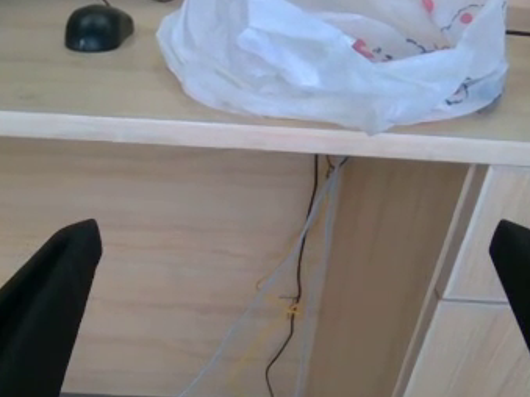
Query: Look at the computer mouse: is the bag at (x=285, y=35) to its left or its right in the photo?
Result: right
Query: Quick check: is the computer mouse too wide for fingers that open to 110mm?
Result: no
Query: In this wrist-camera image, is the computer mouse closer to the camera than the bag at (x=285, y=35) or farther from it?
Result: farther
